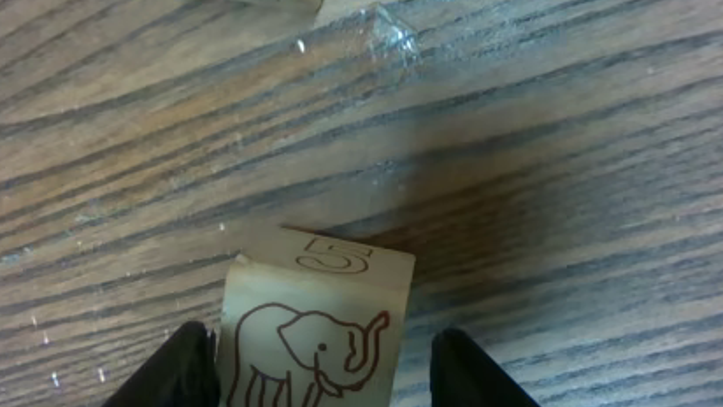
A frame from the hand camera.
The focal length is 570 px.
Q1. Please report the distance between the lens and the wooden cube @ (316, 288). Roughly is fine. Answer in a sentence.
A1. Measured from the camera, the wooden cube @ (316, 288) is 9 cm away.

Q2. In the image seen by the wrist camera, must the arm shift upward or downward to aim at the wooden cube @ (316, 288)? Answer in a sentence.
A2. In the gripper's camera frame, the direction toward the wooden cube @ (316, 288) is up.

